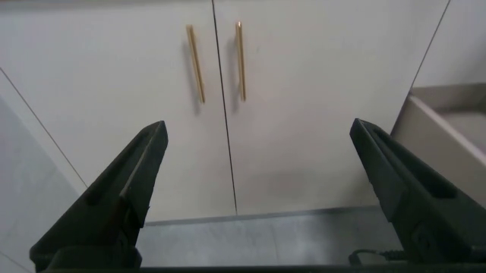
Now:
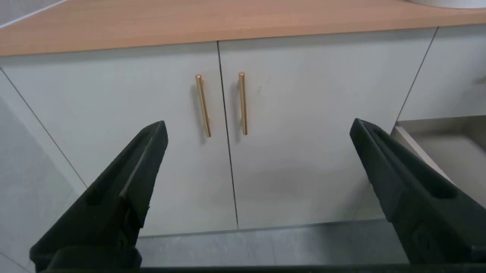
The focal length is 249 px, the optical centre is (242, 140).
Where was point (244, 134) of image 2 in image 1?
[243, 101]
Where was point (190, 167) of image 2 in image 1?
[184, 144]
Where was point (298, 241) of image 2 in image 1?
[301, 229]
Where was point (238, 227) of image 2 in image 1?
[237, 213]
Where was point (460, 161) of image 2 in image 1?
[479, 136]
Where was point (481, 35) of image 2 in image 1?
out of view
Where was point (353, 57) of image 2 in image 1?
[364, 7]
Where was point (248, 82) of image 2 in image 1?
[246, 37]
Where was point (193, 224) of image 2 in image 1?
[188, 210]
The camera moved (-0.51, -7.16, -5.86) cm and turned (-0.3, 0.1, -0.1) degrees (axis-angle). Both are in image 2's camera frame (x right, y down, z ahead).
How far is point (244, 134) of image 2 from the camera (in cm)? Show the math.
Same point in image 1: (243, 101)
Lens distortion: small
Corrected for the turn = (243, 101) rotated by (0.3, -0.1, 0.1) degrees = (243, 100)
Shift in y = 100 − 134 = -34 px
Pixels from centre = 100 − 140 = -40 px
Depth = (focal length × move down − pixels from centre × move ahead) / shift = (249 × (-7.16) − (-40) × (-5.86)) / (-34) = (-1782.84 − 234.4) / (-34) = -2017.24 / (-34) = 59.3 cm
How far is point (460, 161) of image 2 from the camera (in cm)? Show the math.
Same point in image 1: (479, 136)
Lens distortion: too large to triangulate
Depth ≈ 68.9 cm
